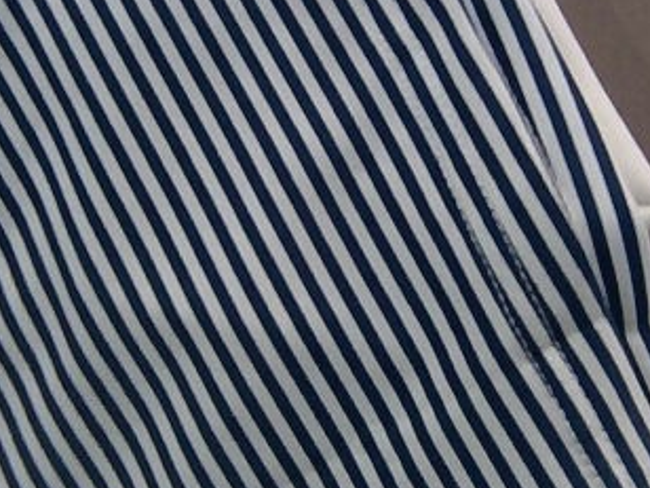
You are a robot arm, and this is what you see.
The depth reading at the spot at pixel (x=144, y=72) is 23.1 cm.
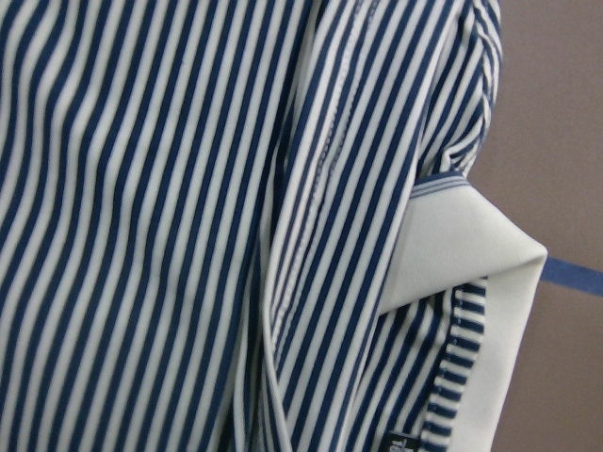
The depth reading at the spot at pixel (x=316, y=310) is 14.5 cm.
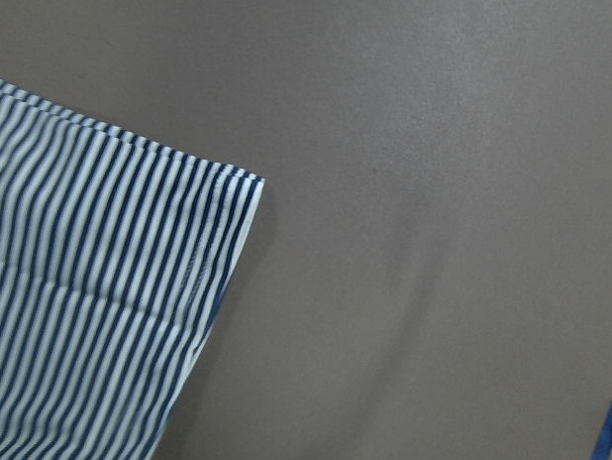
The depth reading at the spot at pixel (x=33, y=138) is 21.9 cm.
